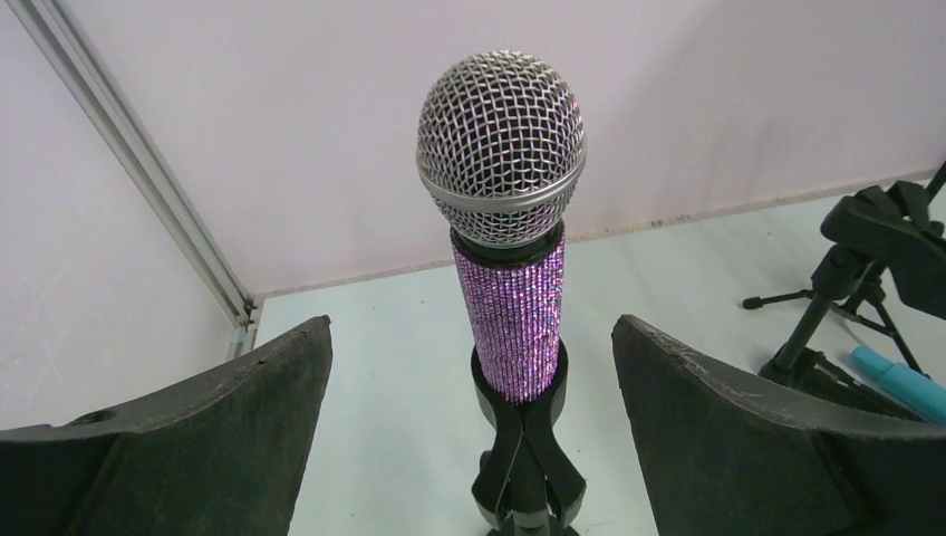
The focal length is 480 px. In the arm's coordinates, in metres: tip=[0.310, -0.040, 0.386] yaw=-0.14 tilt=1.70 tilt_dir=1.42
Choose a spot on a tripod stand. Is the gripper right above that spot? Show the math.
Tripod stand: pixel (848, 280)
Where the gripper would land: (496, 466)
Gap right in the image ≈ 0.226 m
Gap up in the image ≈ 0.119 m
Image right, in the arm's axes = (cos(yaw), sin(yaw)) = (cos(-0.14), sin(-0.14)) = (0.990, -0.140)
Image up, in the arm's axes = (-sin(yaw), cos(yaw)) = (0.140, 0.990)
Move = gap right * image right + gap up * image up = 0.226 * (0.990, -0.140) + 0.119 * (0.140, 0.990) = (0.240, 0.086) m
Goal = tip + move = (0.310, -0.040) + (0.240, 0.086) = (0.550, 0.046) m
Distance to move = sqrt(0.240^2 + 0.086^2) = 0.255 m
Lined up (within 0.02 m)? 0.255 >= 0.02, so no
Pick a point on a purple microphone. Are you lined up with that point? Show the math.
Purple microphone: pixel (508, 223)
Where the gripper would land: (496, 466)
Gap right in the image ≈ 0.014 m
Gap up in the image ≈ 0.014 m
Image right, in the arm's axes = (cos(yaw), sin(yaw)) = (cos(-0.14), sin(-0.14)) = (0.990, -0.140)
Image up, in the arm's axes = (-sin(yaw), cos(yaw)) = (0.140, 0.990)
Move = gap right * image right + gap up * image up = 0.014 * (0.990, -0.140) + 0.014 * (0.140, 0.990) = (0.016, 0.012) m
Goal = tip + move = (0.310, -0.040) + (0.016, 0.012) = (0.326, -0.028) m
Distance to move = sqrt(0.016^2 + 0.012^2) = 0.02000 m
Lined up (within 0.02 m)? 0.02000 >= 0.02, so no
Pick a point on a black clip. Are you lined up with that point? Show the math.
Black clip: pixel (525, 448)
Where the gripper would land: (496, 466)
Gap right in the image ≈ 0.014 m
Gap up in the image ≈ 0.007 m
Image right, in the arm's axes = (cos(yaw), sin(yaw)) = (cos(-0.14), sin(-0.14)) = (0.990, -0.140)
Image up, in the arm's axes = (-sin(yaw), cos(yaw)) = (0.140, 0.990)
Move = gap right * image right + gap up * image up = 0.014 * (0.990, -0.140) + 0.007 * (0.140, 0.990) = (0.015, 0.005) m
Goal = tip + move = (0.310, -0.040) + (0.015, 0.005) = (0.325, -0.035) m
Distance to move = sqrt(0.015^2 + 0.005^2) = 0.016 m
Lined up (within 0.02 m)? 0.016 < 0.02, so yes
